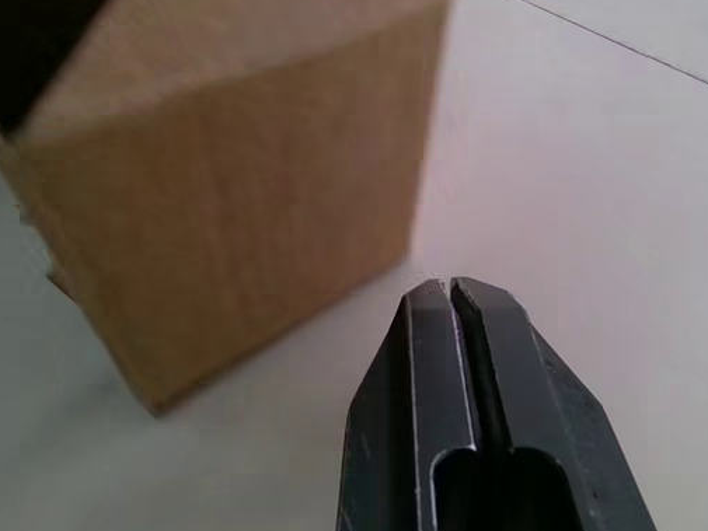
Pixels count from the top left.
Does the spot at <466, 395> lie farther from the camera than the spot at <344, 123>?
No.

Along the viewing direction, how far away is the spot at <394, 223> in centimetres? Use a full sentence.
The range from the camera to the spot at <394, 223> is 11.6 centimetres.

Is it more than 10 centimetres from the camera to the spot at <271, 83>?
No.

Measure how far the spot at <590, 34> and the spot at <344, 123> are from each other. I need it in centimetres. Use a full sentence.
Taking depth into account, the spot at <590, 34> and the spot at <344, 123> are 15.9 centimetres apart.

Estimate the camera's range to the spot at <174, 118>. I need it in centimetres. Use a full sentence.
The photo places the spot at <174, 118> at a depth of 6.8 centimetres.

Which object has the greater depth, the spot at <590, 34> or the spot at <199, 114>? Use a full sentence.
Out of the spot at <590, 34> and the spot at <199, 114>, the one further from the camera is the spot at <590, 34>.

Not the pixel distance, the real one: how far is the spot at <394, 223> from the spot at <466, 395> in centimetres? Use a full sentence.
distance from the spot at <394, 223> to the spot at <466, 395> is roughly 5.8 centimetres

